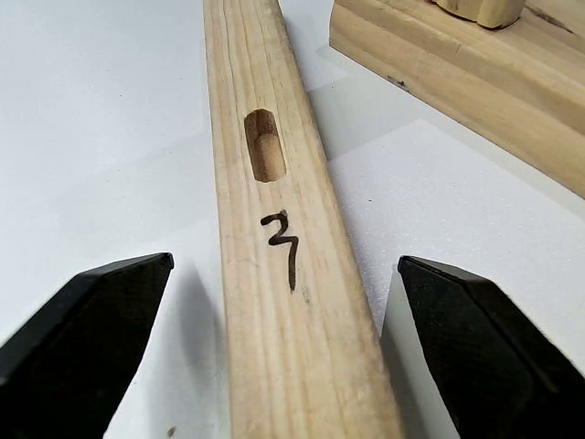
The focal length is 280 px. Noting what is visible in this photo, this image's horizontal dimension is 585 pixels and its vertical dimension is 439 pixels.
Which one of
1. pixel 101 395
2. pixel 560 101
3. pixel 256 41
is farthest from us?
pixel 256 41

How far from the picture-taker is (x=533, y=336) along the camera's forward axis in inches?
2.14

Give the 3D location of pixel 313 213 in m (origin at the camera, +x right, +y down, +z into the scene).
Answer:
(0.006, -0.008, 0.083)

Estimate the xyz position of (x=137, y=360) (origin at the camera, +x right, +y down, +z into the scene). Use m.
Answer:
(-0.044, 0.034, 0.079)

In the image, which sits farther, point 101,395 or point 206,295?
point 206,295

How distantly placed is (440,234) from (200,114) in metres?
0.123

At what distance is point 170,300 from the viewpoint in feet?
0.335

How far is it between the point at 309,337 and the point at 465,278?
0.041 meters

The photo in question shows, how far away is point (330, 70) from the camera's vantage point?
0.479 ft

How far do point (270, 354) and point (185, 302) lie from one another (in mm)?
49

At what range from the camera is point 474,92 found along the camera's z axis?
120 mm

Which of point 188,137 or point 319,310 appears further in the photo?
point 188,137

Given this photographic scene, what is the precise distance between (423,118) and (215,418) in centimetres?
14.6

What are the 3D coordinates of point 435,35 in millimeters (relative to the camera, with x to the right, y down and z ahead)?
(62, -88, 120)

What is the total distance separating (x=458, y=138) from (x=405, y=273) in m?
0.075

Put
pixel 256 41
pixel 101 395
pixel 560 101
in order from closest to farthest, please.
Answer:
pixel 101 395 → pixel 560 101 → pixel 256 41

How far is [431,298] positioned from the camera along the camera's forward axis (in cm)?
7.8

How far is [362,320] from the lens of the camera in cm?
6.7

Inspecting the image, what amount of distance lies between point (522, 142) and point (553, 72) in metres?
0.026

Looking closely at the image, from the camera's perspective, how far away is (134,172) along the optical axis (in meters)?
0.124

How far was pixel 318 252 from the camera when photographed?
0.076 metres

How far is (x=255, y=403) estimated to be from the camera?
0.205ft
